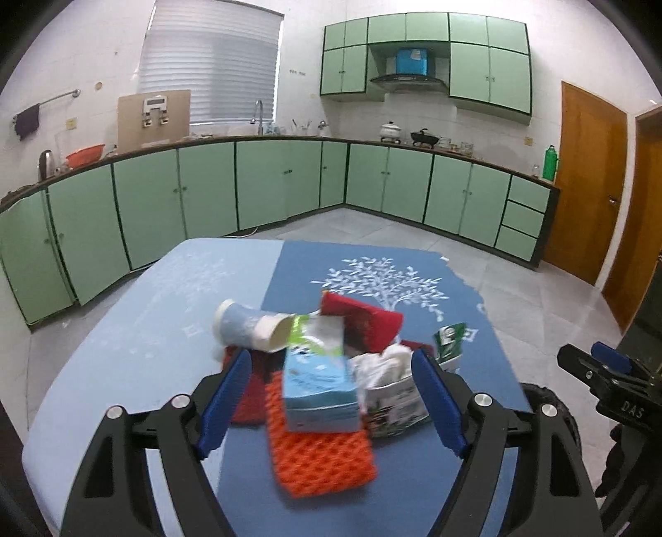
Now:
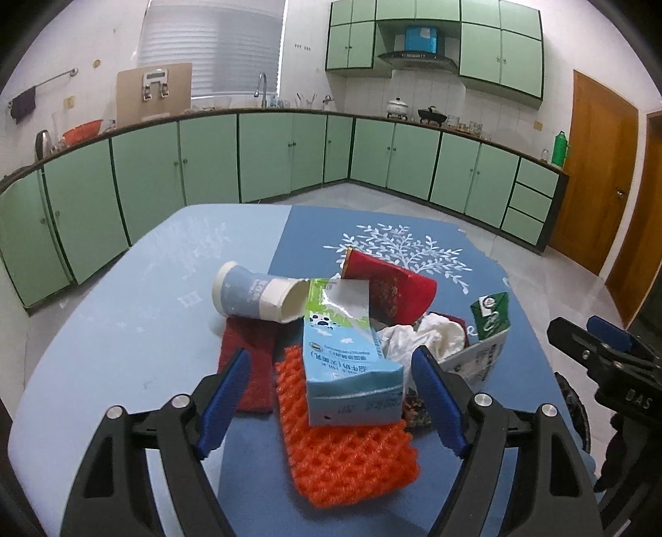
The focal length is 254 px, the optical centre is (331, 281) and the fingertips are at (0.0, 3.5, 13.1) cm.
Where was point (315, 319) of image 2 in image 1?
[296, 350]
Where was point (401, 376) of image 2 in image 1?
[356, 395]
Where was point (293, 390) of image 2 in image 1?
[278, 405]
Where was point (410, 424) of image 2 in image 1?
[372, 434]
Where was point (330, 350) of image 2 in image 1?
[307, 375]
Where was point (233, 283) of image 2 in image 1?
[231, 319]
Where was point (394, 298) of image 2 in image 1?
[365, 330]
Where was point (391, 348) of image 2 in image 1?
[358, 373]
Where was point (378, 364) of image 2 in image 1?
[342, 385]
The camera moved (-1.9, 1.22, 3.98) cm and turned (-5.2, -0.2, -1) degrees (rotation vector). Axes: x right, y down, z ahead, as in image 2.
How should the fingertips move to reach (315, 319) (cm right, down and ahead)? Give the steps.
Match in image 1: (296, 350)
Lens distortion: too large to triangulate
Depth ≈ 17.4 cm
Right of the camera = (x - centre x) × depth / focal length = (315 - 331) × 17.4 / 254 = -1.1 cm
Down from the camera = (y - centre y) × depth / focal length = (319 - 281) × 17.4 / 254 = 2.6 cm
From the fingertips = (right, down, depth) - fingertips = (-1.1, 2.6, 17.4) - (0.0, 3.5, 13.1) = (-1.1, -0.9, 4.3) cm
If I closed now, would that point be between the fingertips? no
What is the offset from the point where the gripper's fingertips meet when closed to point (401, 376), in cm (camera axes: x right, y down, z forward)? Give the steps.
Match in image 1: (356, 395)
Lens distortion: too large to triangulate
Depth ≈ 11.3 cm
Right of the camera ≈ 3.4 cm
Down from the camera ≈ 4.6 cm
From the fingertips = (right, down, depth) - fingertips = (3.4, 4.6, 11.3) - (0.0, 3.5, 13.1) = (3.4, 1.1, -1.8) cm
If I closed now, would that point be between the fingertips? maybe
